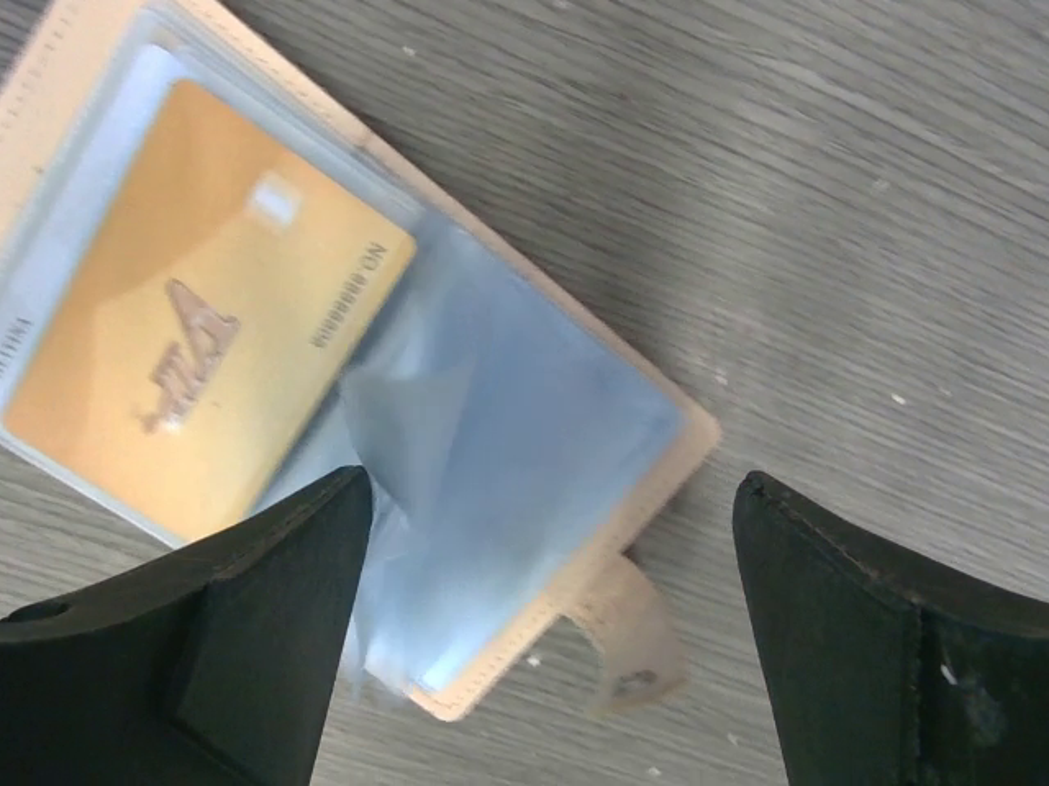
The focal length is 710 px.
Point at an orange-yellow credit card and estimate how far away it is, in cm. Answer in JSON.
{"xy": [245, 262], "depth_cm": 14.0}
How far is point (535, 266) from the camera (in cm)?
15.7
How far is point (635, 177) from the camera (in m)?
0.15
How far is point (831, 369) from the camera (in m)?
0.17
